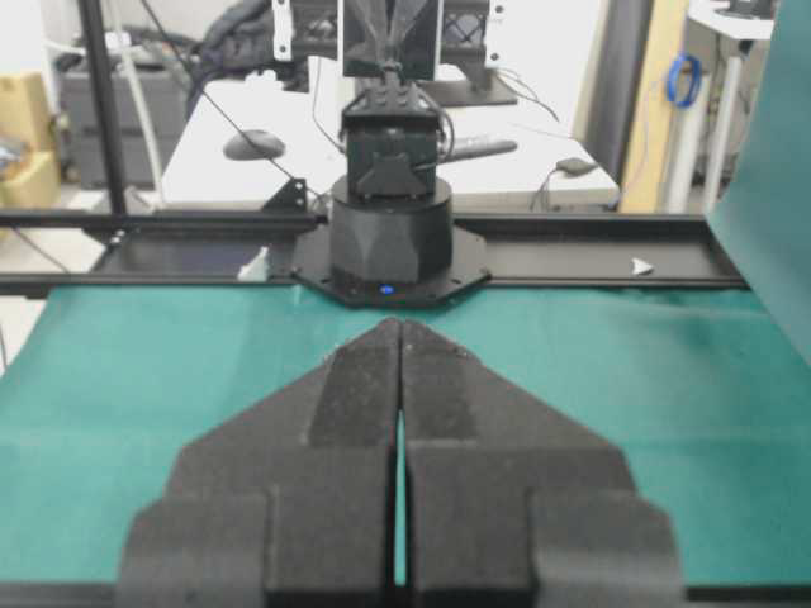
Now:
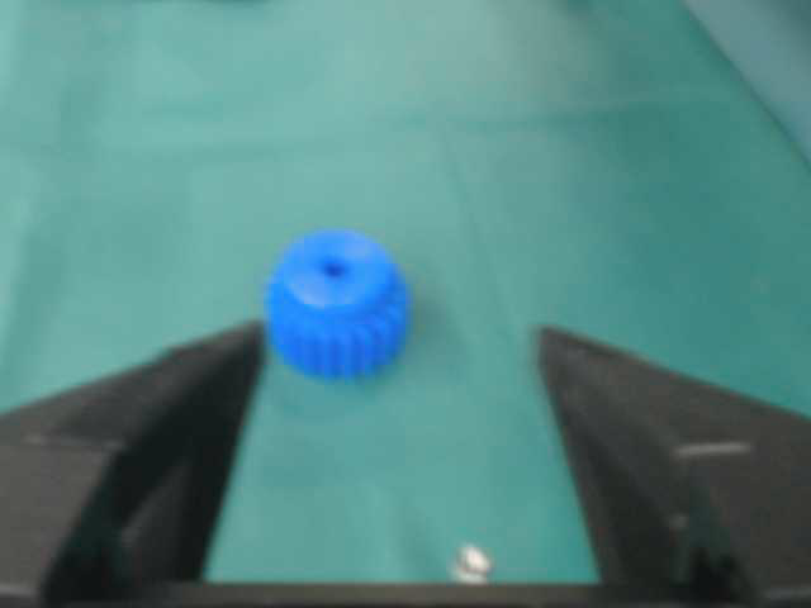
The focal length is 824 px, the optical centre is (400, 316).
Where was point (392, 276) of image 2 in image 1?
hidden
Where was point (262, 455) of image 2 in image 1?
out of view
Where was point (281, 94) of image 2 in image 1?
hidden
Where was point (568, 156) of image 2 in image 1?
[693, 482]
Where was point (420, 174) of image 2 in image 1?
hidden
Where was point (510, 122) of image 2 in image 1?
[642, 447]
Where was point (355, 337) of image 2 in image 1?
out of view
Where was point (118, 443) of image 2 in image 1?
on the gripper
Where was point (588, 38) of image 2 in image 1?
[711, 379]
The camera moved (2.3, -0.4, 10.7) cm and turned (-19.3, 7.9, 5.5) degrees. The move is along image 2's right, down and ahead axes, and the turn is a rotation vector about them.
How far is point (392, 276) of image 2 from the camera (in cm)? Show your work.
In image 1: hidden, so can't triangulate
Depth: about 37.3 cm
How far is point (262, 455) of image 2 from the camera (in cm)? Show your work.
In image 1: out of view, so can't triangulate
Depth: about 35.0 cm
